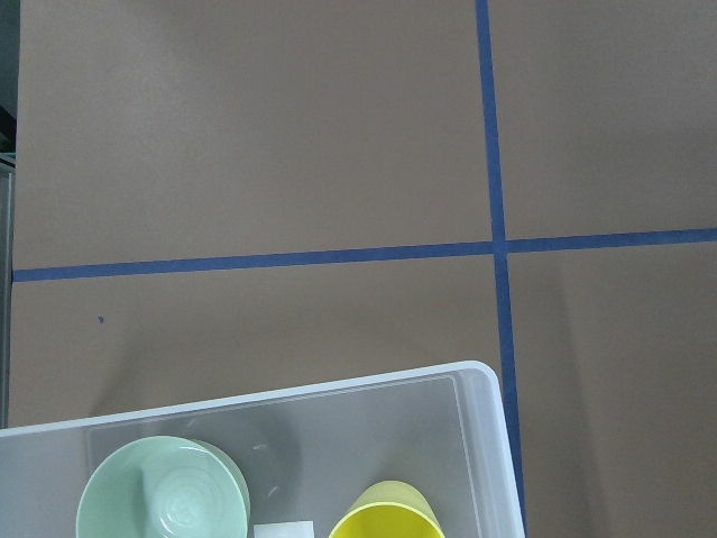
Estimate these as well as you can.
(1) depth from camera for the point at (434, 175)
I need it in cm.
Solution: 41.1
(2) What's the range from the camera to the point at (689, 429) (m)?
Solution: 0.370
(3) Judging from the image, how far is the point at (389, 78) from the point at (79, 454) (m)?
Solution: 0.388
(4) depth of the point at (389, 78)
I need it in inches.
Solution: 16.7
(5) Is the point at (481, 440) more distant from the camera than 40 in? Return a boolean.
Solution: false
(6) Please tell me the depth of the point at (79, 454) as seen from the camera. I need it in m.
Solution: 0.409
